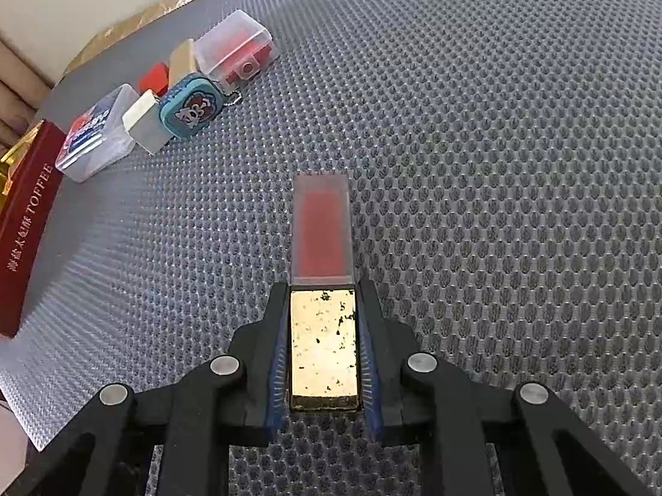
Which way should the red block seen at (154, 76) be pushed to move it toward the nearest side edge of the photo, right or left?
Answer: left
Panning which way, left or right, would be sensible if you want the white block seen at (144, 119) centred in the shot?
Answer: left
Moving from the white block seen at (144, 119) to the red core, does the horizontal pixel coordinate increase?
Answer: yes
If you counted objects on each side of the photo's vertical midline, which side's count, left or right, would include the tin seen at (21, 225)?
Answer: left
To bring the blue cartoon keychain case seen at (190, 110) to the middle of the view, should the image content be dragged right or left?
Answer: right
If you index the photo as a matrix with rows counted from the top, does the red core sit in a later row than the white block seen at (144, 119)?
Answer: yes
